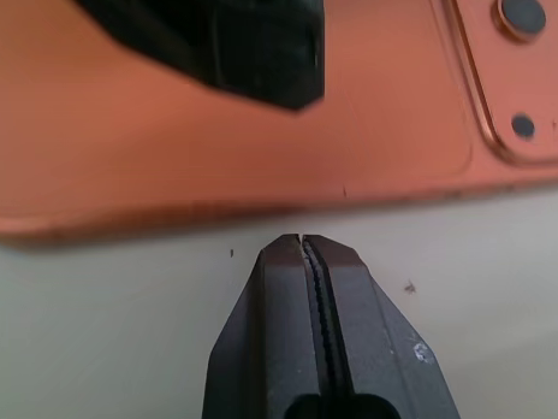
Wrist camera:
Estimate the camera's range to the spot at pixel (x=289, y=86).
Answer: 80 mm.
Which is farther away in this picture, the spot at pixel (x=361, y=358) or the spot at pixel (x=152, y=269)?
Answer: The spot at pixel (x=152, y=269).
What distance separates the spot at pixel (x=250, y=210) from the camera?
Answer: 98 mm.
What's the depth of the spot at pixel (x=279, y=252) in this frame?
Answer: 82 mm.
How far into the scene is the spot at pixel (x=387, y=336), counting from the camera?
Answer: 66 mm.
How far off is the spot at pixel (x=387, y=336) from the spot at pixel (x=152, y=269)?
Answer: 48 mm.
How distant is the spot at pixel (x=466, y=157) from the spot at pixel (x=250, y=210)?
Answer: 61 mm.
